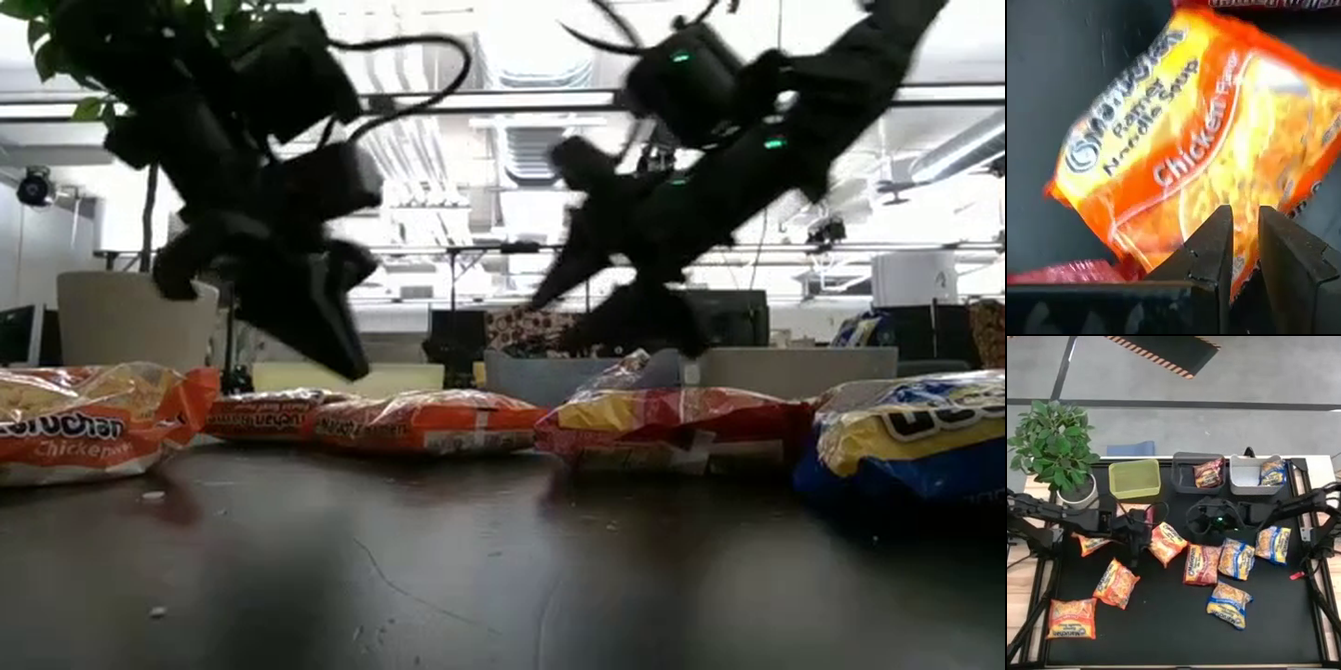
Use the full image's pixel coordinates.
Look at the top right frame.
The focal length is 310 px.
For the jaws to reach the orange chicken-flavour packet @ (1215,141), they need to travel 1.1 cm to the left, 1.9 cm up and 3.3 cm forward.
